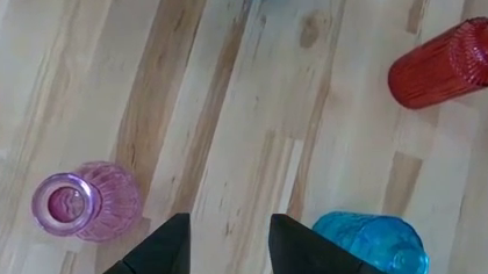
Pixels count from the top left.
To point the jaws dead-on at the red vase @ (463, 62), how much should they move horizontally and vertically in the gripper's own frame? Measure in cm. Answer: To line the gripper up with the red vase @ (463, 62) in its own frame, it should move 19.8 cm to the right and 3.2 cm up.
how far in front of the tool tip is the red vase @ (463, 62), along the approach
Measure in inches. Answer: Still 8.3 in.
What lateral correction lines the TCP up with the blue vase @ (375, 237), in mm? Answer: Roughly 120 mm to the right for the blue vase @ (375, 237).
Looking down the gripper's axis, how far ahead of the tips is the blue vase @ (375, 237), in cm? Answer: Roughly 14.9 cm.
